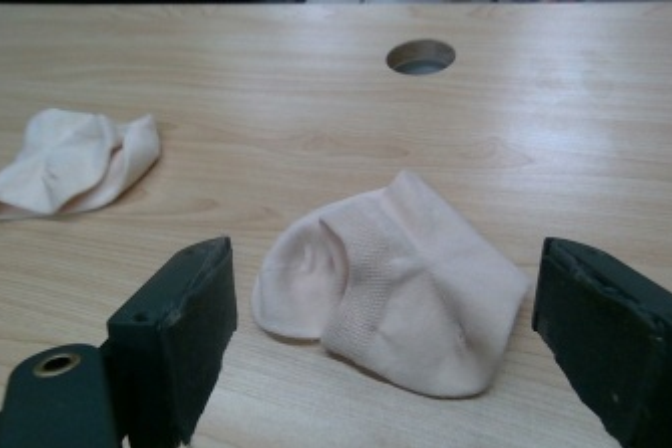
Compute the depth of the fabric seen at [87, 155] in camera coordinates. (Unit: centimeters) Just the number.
26.5
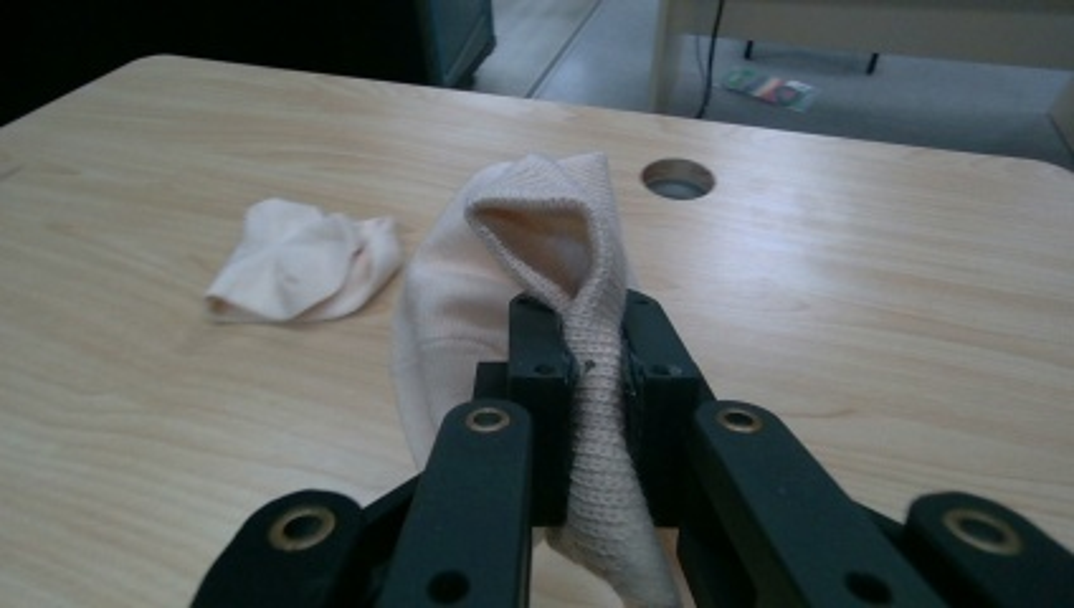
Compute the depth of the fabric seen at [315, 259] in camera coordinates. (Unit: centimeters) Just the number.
30.4
